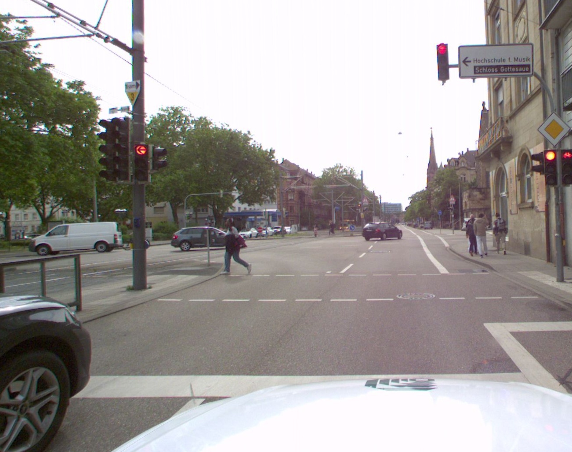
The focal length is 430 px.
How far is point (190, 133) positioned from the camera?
3026 inches

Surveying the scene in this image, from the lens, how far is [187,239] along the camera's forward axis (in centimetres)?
2776

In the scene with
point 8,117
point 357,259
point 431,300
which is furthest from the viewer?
point 8,117

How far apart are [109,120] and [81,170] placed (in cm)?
3597

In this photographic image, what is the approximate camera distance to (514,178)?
1546cm

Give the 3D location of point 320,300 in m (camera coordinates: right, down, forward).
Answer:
(0.72, 1.40, 8.16)

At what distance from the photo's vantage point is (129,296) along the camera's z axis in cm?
981

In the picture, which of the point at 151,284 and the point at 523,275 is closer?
the point at 523,275

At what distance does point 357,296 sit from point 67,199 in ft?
273

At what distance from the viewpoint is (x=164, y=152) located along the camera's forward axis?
1057 centimetres

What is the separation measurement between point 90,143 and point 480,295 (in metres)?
42.3

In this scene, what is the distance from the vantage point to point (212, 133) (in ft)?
230

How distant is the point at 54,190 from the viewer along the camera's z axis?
8181 cm

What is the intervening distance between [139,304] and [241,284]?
2737 mm

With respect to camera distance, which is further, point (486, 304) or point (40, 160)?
point (40, 160)

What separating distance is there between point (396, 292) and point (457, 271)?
14.7 ft

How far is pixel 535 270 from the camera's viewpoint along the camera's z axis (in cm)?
1069

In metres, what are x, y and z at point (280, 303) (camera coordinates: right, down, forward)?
(-0.01, 1.39, 8.06)

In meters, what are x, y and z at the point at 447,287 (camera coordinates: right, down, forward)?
(3.56, 1.35, 8.90)

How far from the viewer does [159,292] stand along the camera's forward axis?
995cm

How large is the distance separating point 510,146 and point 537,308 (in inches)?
473

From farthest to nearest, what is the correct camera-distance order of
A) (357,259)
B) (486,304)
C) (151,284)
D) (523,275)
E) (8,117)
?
(8,117) → (357,259) → (151,284) → (523,275) → (486,304)

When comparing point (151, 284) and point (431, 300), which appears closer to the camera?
point (431, 300)
